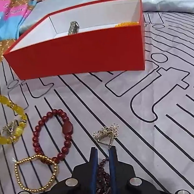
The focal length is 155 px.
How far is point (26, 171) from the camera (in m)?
0.153
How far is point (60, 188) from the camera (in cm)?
7.3
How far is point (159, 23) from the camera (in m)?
0.273
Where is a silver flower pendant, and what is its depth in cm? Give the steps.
Position in the image: (106, 135)
Edges: (100, 143), (112, 124)
Span in the image = √((112 - 100)² + (143 - 124)²) = 22 px
Real span ≈ 2.4 cm
Distance from the camera = focal length · real span / span in the image = 155 · 2.4 / 22 = 16.9 cm
